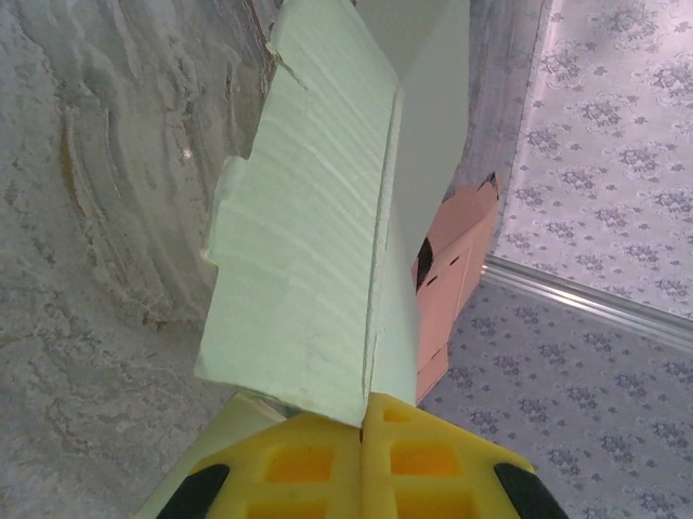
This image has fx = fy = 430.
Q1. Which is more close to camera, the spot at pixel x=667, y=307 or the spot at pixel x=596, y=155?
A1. spot at pixel x=596, y=155

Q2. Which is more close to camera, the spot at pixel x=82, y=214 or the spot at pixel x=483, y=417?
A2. spot at pixel x=82, y=214

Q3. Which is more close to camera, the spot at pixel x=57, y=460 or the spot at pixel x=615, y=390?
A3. spot at pixel x=57, y=460

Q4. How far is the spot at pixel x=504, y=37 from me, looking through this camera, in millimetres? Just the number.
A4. 394

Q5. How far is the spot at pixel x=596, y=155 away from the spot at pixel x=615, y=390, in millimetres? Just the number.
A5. 401

